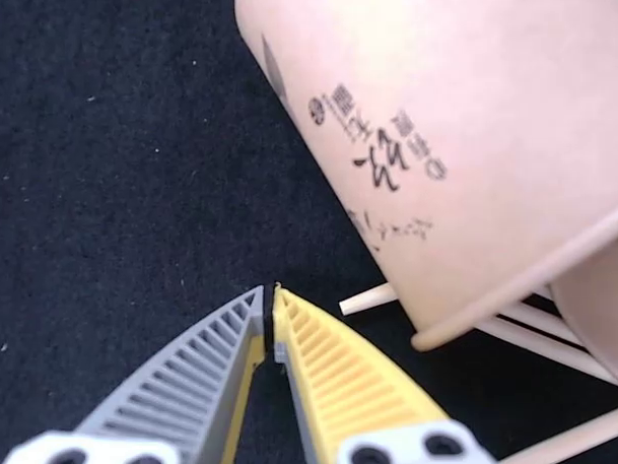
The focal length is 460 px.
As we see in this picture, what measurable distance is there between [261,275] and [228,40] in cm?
6.9

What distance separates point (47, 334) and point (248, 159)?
74 millimetres

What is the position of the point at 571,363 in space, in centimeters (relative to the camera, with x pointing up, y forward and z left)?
(-3.7, 13.3, -7.3)

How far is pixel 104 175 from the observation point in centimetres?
13.0

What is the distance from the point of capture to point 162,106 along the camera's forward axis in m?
0.131

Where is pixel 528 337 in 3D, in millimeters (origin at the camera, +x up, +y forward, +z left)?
(-29, 132, -61)

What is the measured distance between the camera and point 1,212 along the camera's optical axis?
0.128 meters

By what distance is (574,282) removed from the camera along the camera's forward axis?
0.131 metres

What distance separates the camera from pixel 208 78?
0.435ft

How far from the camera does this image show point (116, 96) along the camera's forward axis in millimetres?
131

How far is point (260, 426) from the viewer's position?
12.9 cm

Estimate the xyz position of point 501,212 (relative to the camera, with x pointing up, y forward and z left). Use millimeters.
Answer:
(3, 73, -30)

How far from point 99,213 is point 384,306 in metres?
0.085

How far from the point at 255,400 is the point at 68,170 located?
84mm

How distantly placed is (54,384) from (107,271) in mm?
34

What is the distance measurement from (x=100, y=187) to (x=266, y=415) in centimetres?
7.9

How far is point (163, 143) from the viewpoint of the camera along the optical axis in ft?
0.429

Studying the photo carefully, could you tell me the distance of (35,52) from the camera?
5.16 inches
